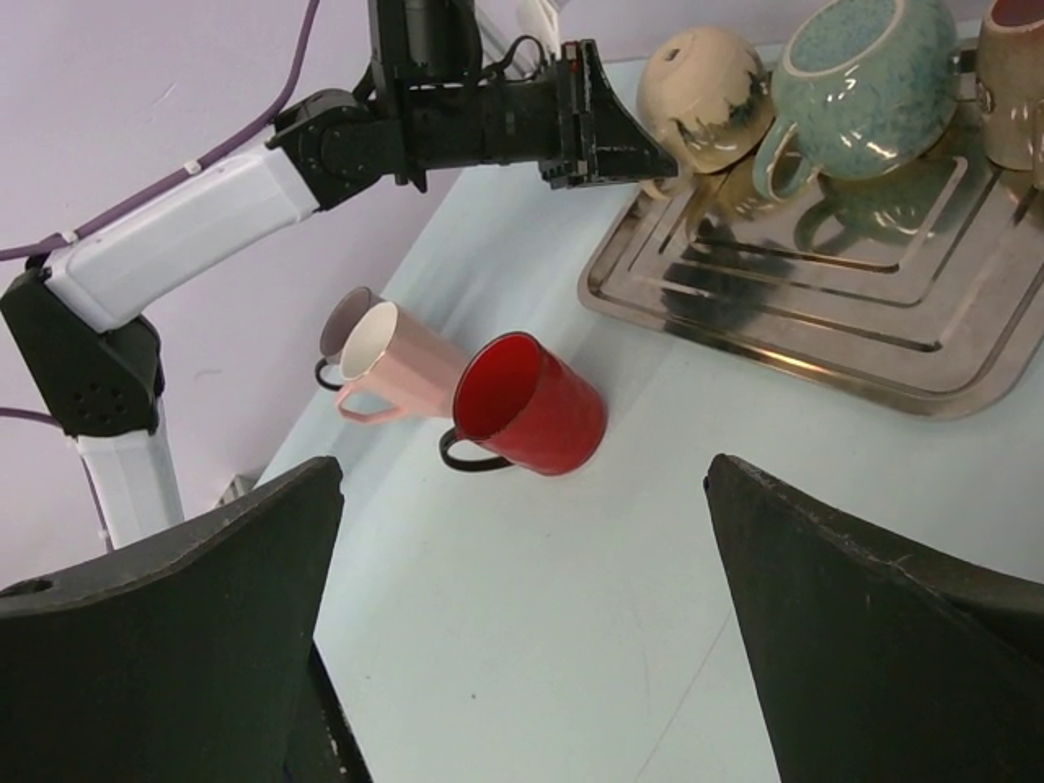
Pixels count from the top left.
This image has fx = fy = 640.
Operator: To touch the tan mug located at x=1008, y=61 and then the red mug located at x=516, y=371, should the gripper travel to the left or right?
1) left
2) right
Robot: 1
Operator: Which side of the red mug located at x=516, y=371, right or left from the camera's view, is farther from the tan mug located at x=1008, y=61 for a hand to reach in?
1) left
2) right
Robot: 1
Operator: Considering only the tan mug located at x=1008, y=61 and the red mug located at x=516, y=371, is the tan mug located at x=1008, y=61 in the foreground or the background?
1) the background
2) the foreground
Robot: 2
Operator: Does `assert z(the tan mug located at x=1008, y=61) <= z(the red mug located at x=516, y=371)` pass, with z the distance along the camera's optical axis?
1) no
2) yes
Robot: 2
